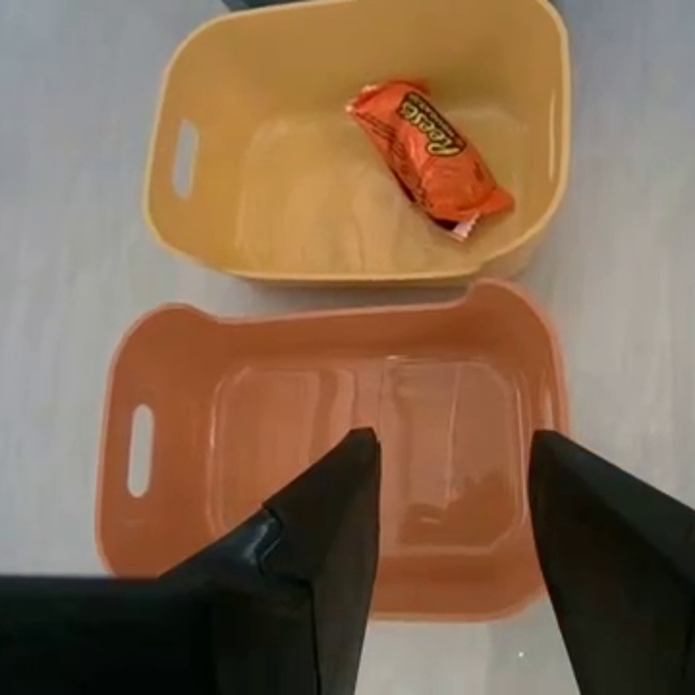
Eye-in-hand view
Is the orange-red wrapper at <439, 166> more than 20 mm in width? yes
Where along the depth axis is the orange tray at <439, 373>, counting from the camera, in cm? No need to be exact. 25 cm
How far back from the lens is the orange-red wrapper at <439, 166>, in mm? 251 mm
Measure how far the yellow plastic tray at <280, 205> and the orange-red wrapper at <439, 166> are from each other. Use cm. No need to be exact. 8 cm
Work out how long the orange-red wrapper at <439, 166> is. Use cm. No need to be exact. 7 cm
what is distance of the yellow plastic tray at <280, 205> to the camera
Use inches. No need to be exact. 11 in
